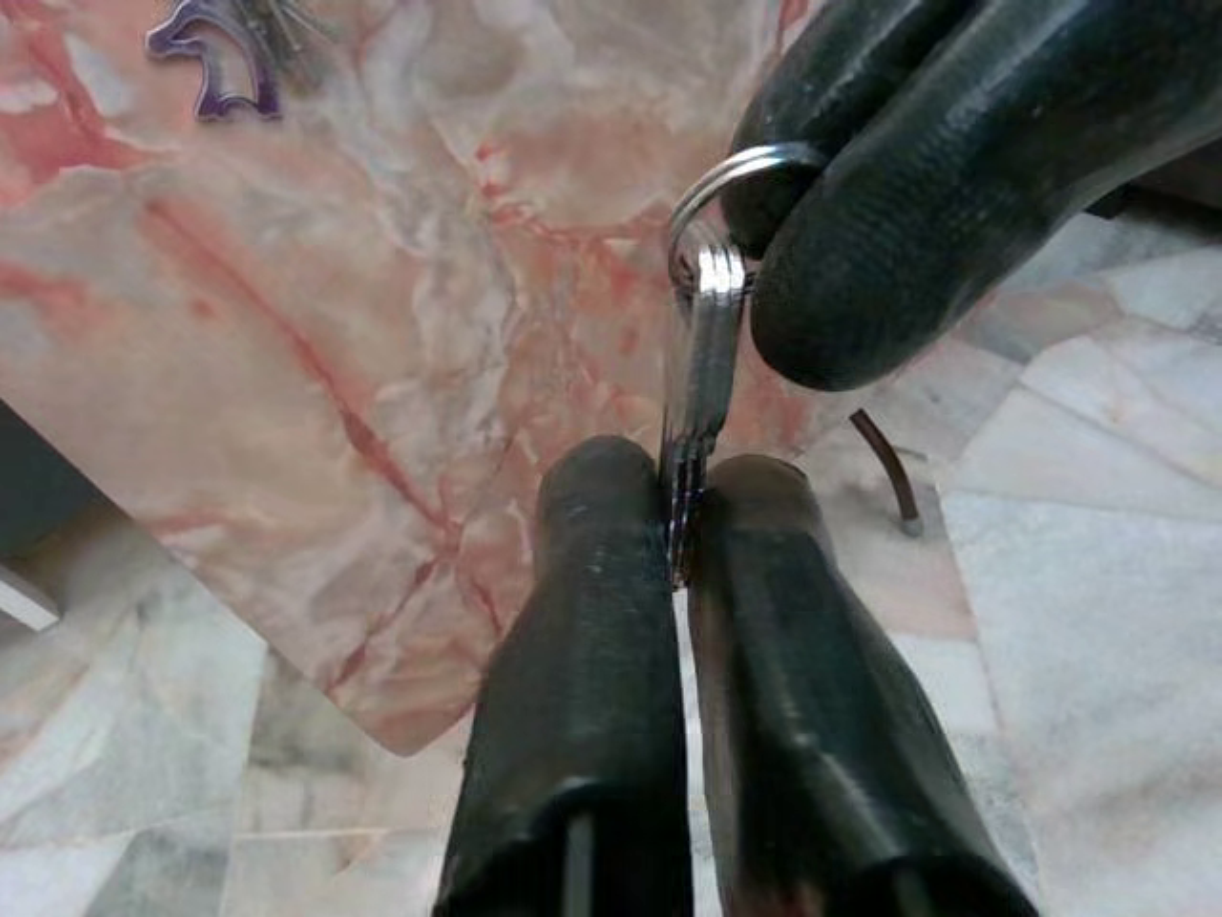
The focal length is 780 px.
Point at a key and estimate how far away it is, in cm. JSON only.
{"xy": [711, 277], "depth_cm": 7.5}
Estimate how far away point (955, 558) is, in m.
0.967
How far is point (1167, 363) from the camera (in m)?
1.090
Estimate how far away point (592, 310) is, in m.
0.586
